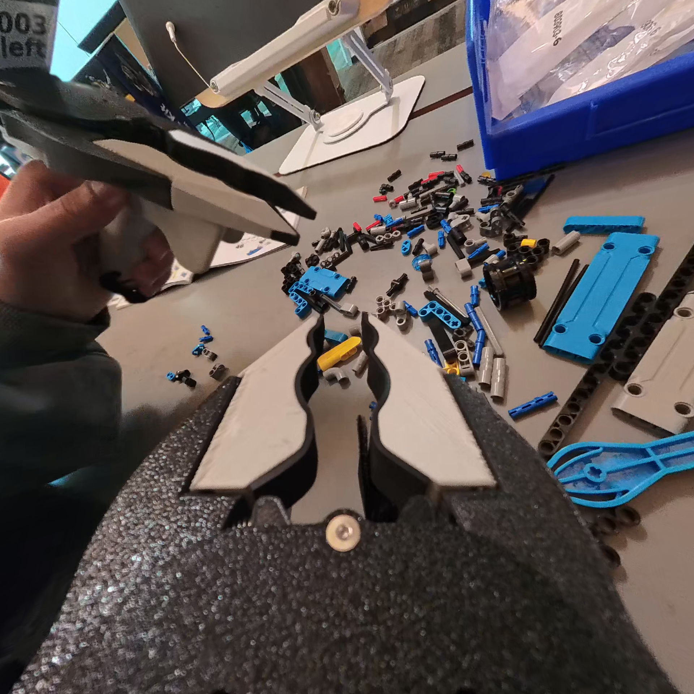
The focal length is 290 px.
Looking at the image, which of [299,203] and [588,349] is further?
[299,203]

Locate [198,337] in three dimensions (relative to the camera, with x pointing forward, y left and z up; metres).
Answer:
(0.345, 0.176, 0.012)

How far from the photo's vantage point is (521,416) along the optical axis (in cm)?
15.6

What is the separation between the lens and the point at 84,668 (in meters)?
0.038

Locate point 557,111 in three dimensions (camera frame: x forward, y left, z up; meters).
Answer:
(0.192, -0.139, 0.155)

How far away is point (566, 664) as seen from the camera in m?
0.038

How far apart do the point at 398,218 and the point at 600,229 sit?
0.504 feet

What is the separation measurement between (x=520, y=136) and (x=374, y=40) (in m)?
4.025

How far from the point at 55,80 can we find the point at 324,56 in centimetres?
265.3

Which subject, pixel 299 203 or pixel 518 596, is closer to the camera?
pixel 518 596

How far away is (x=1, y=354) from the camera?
0.189 meters

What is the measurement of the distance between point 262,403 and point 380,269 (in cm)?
20.9

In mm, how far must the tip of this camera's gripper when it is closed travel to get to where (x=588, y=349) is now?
128

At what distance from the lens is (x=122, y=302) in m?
0.509

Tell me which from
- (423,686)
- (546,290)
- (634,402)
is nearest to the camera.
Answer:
(423,686)

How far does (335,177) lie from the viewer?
15.73 inches

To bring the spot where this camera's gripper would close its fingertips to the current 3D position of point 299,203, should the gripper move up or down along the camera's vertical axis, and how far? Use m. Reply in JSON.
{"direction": "up", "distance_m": 0.080}

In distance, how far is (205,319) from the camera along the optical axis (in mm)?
359

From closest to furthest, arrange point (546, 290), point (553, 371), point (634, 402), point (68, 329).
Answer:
point (634, 402) → point (553, 371) → point (546, 290) → point (68, 329)

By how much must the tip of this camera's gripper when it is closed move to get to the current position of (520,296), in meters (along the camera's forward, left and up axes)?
(0.024, -0.106, 0.015)

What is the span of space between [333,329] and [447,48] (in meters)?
2.950

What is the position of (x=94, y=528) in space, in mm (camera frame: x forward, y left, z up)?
(231, 201, -144)

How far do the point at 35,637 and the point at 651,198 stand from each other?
499 mm

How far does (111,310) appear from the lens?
52.0cm

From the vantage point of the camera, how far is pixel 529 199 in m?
0.228

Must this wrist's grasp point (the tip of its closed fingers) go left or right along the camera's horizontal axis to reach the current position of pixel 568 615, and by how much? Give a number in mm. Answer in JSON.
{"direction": "right", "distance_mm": 33}

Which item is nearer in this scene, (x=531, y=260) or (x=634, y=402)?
(x=634, y=402)
